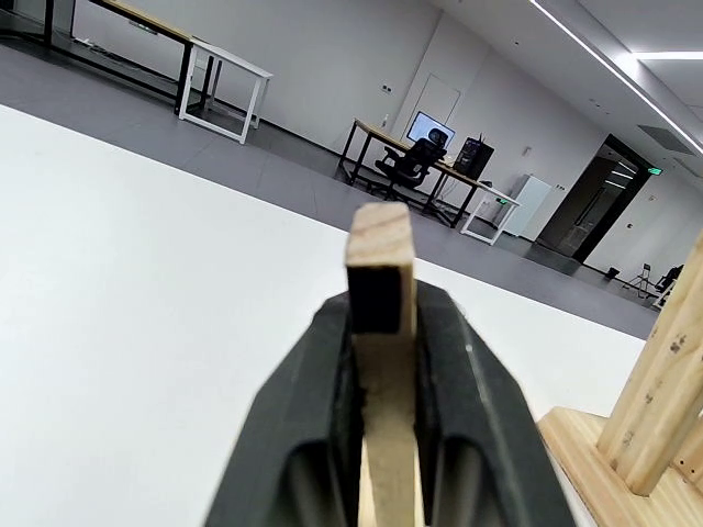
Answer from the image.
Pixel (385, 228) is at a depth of 7 cm.
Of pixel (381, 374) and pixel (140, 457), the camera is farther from pixel (140, 457).
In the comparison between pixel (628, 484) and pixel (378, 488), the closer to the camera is pixel (378, 488).
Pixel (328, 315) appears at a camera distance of 8 cm.
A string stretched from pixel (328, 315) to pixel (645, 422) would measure 28 cm.
